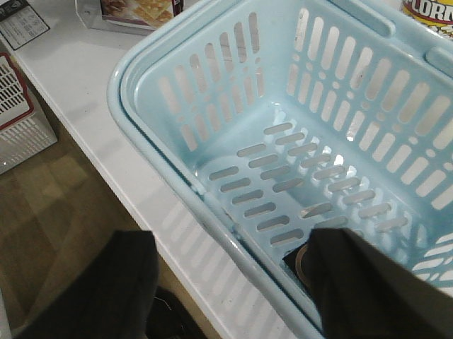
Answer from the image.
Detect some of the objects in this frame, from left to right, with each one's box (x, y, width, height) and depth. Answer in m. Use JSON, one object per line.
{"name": "white plastic basket", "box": [0, 54, 57, 120], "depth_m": 1.336}
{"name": "black and white label card", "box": [0, 0, 50, 50], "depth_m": 0.607}
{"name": "light blue plastic basket", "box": [108, 0, 345, 338], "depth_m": 0.460}

